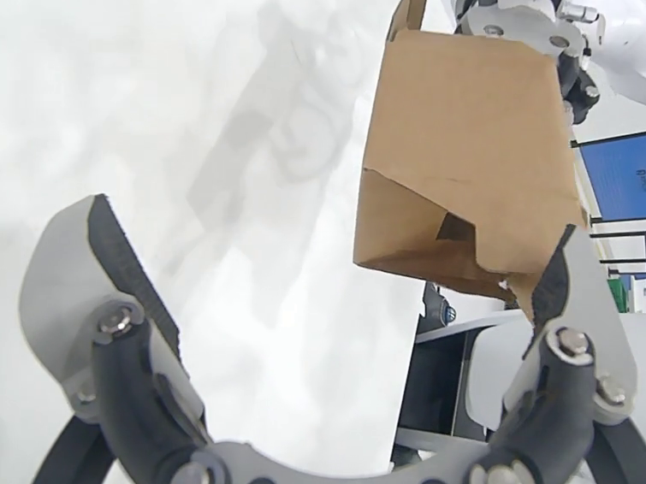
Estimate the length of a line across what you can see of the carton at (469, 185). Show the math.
True span ~ 12.2 cm
Edge pixels: (440, 285), (512, 42)
Span in the image = sqrt((512 - 440)**2 + (285 - 42)**2) = 253 px
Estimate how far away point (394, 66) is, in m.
0.179
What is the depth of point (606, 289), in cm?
10.0
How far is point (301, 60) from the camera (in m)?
0.350
